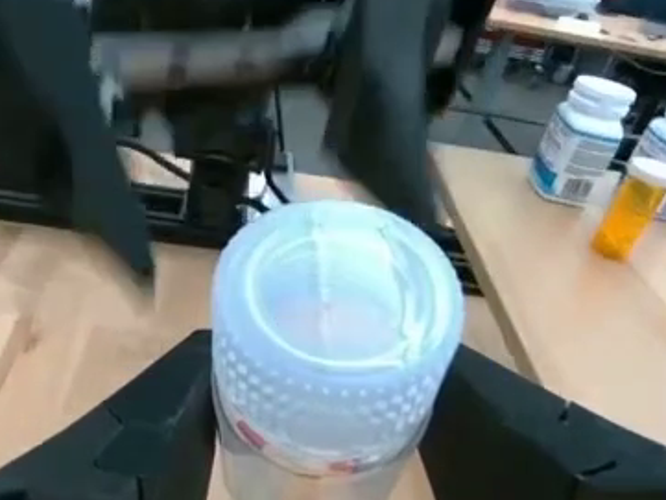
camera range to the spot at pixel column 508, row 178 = 0.478 m
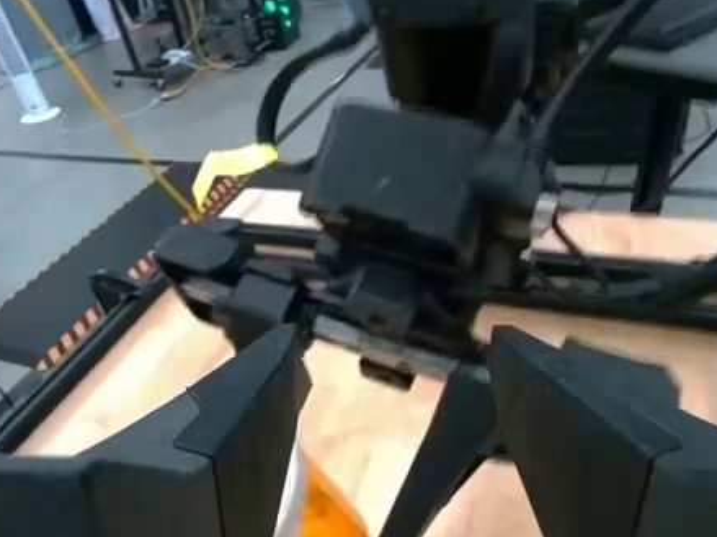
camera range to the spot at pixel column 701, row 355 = 0.437 m
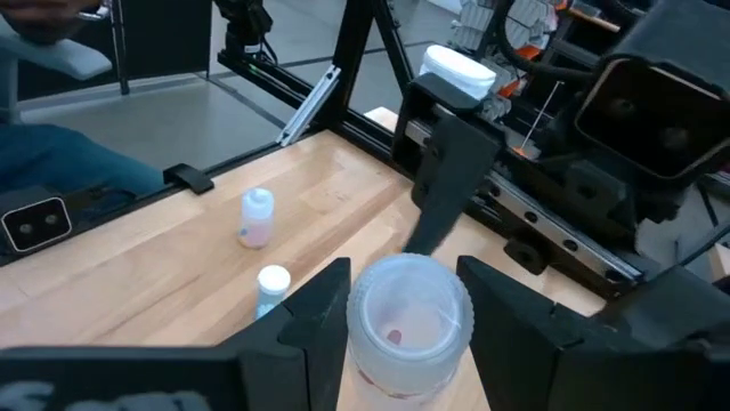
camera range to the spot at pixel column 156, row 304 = 0.323 m
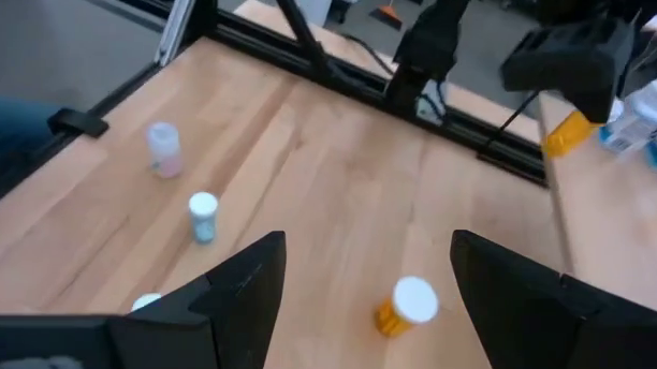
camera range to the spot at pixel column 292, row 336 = 0.342 m
